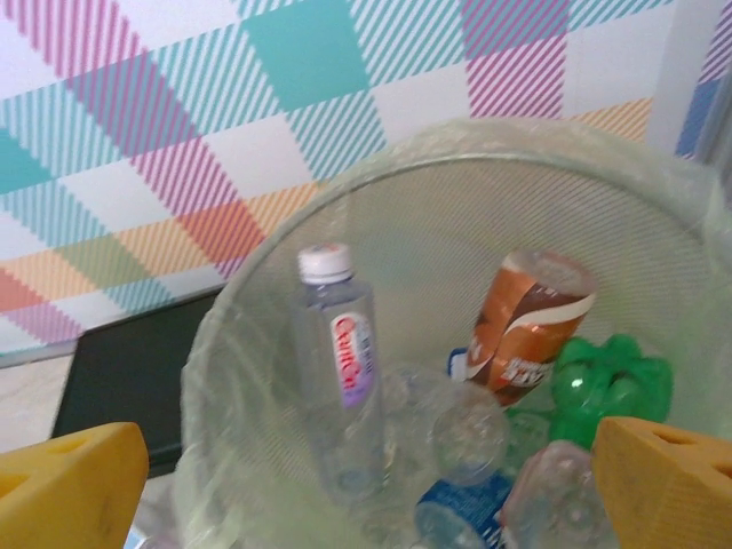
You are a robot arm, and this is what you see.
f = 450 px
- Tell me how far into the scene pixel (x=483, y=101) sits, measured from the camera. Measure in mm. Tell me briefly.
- It's 431 mm away.
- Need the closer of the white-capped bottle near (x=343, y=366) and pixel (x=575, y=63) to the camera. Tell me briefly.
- the white-capped bottle near (x=343, y=366)
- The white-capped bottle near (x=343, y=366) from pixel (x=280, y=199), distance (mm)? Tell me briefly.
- I get 290 mm.
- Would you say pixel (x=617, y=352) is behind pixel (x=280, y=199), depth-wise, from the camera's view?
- no
